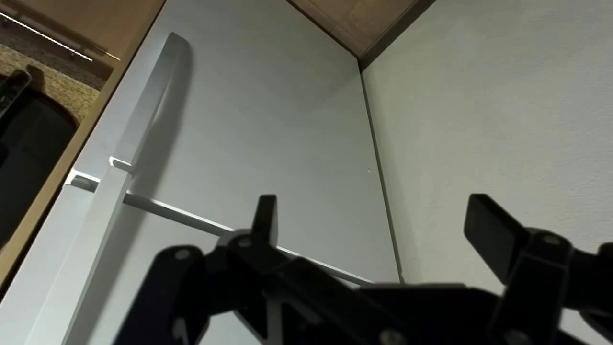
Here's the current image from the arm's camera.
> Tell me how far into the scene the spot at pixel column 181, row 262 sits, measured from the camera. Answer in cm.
The depth is 10.2 cm.
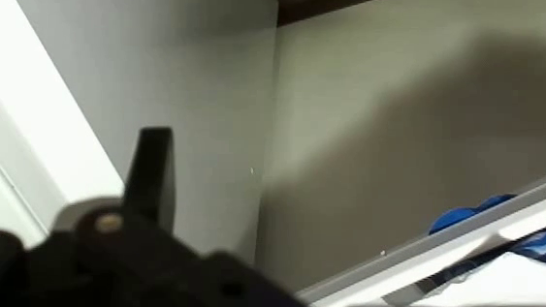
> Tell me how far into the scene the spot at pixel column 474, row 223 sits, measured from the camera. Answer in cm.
The depth is 61.7 cm.
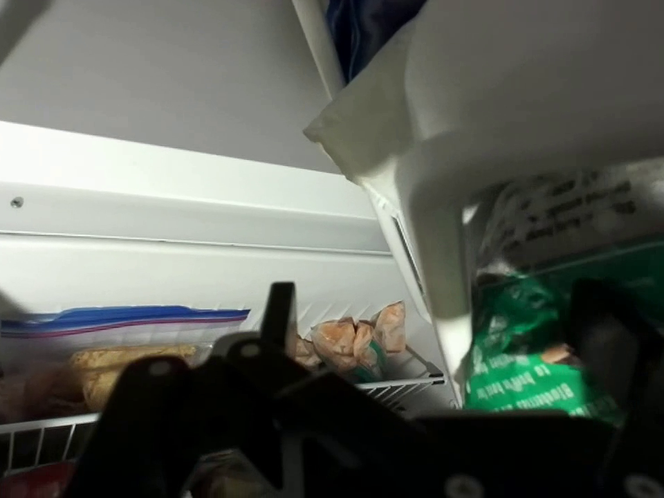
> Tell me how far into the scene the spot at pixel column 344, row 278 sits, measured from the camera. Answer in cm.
The depth is 65.8 cm.
